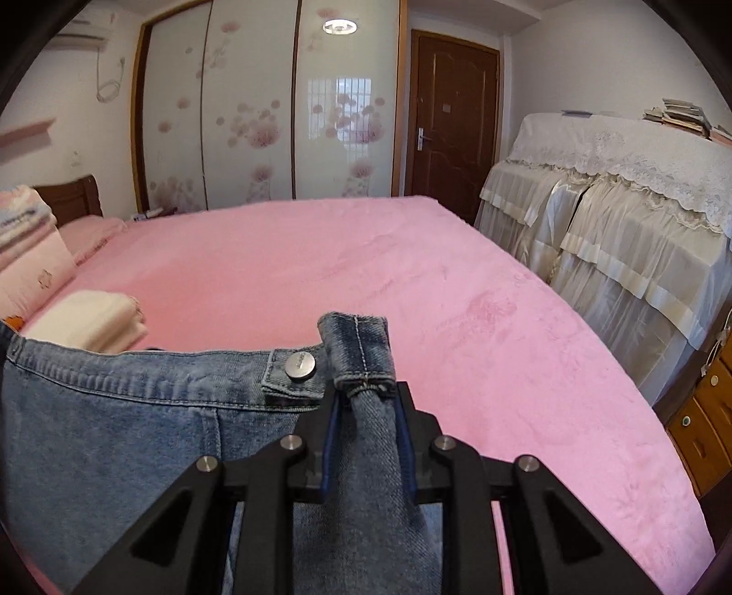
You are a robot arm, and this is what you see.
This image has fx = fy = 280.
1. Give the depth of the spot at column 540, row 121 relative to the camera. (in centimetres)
112.4 centimetres
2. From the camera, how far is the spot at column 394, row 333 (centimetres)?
38.2 centimetres
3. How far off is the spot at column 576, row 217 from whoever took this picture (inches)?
31.7 inches
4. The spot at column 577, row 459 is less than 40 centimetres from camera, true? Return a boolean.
true
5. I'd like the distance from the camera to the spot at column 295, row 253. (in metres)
0.637 metres
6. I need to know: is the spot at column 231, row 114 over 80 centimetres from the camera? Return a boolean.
true
